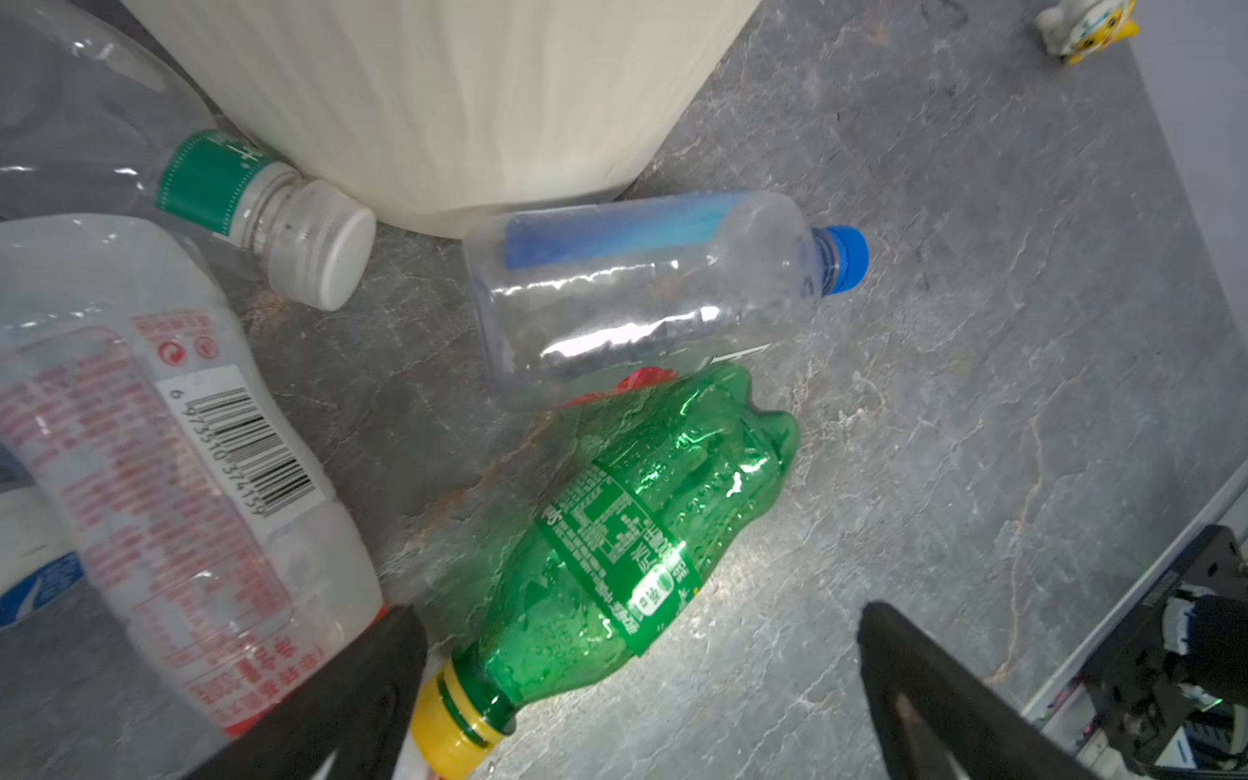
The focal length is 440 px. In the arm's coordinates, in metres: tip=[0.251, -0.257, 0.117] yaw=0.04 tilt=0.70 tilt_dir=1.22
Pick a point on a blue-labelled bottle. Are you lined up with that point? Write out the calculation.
Blue-labelled bottle: pixel (621, 294)
Spot straight below the gripper: (583, 585)
Gap right in the image ≈ 0.012 m
Gap up in the image ≈ 0.089 m
Image right, in the arm's axes = (cos(yaw), sin(yaw)) = (cos(0.04), sin(0.04)) = (0.999, 0.040)
Image up, in the arm's axes = (-sin(yaw), cos(yaw)) = (-0.040, 0.999)
Move = gap right × image right + gap up × image up = 0.012 × (0.999, 0.040) + 0.089 × (-0.040, 0.999) = (0.008, 0.089) m
New position = tip + move = (0.251, -0.257) + (0.008, 0.089) = (0.259, -0.168) m
Length of the move = √(0.008² + 0.089²) = 0.089 m
Lined up (within 0.02 m)? 0.089 ≥ 0.02, so no
